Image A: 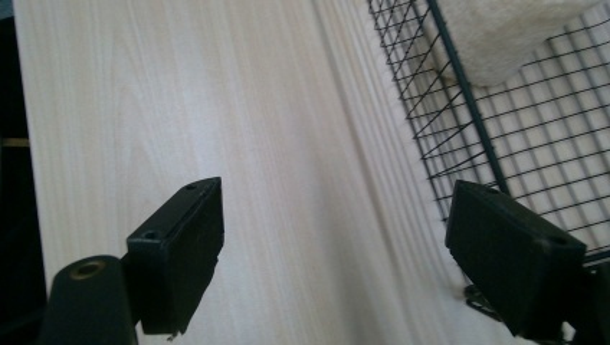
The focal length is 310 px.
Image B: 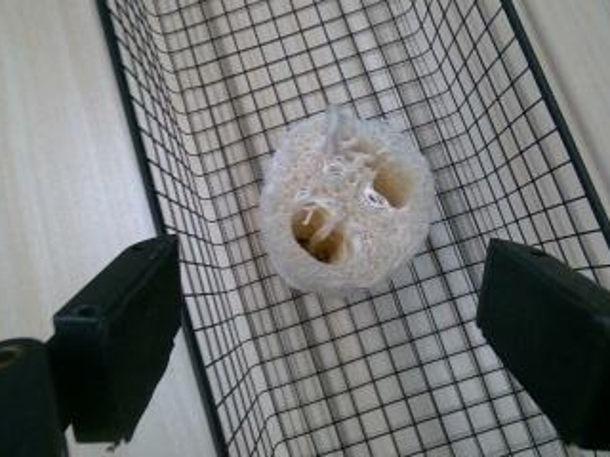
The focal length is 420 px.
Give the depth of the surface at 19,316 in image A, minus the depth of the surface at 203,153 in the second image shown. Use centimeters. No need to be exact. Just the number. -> 4
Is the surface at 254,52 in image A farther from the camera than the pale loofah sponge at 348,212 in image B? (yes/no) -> yes
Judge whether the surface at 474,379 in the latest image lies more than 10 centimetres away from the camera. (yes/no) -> yes
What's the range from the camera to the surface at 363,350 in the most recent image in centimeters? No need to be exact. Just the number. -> 21
